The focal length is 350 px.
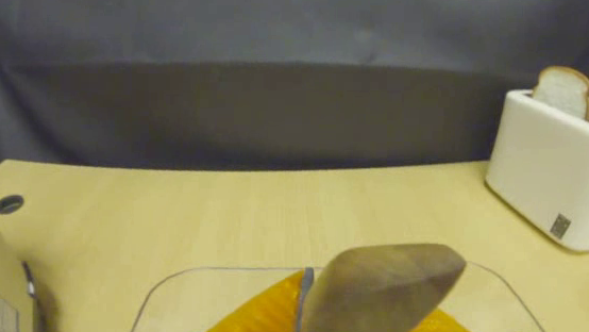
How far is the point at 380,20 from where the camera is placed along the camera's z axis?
40.9 centimetres

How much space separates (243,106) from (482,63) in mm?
345

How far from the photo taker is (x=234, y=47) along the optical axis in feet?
1.461

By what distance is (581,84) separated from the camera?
30.6 centimetres

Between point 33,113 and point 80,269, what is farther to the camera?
point 33,113

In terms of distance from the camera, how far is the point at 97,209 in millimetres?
396

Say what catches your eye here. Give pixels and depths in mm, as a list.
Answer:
- wooden spoon [368, 313]: 65 mm
- white toaster [570, 164]: 298 mm

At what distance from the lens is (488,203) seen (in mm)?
407

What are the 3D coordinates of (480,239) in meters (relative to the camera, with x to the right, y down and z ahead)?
(0.202, 0.095, 0.340)

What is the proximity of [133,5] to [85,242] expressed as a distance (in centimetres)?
37.0

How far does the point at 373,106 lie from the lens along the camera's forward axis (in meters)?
0.474

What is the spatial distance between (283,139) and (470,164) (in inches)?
11.91

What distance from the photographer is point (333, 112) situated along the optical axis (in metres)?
0.485

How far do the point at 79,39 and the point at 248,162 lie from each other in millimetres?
366

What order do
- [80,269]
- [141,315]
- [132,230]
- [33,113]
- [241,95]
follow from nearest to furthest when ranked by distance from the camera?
[141,315], [80,269], [132,230], [241,95], [33,113]

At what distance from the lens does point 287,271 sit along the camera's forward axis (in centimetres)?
31.2

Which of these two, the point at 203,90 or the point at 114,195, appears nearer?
the point at 114,195

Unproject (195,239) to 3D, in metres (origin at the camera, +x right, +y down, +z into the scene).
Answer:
(-0.106, 0.088, 0.353)
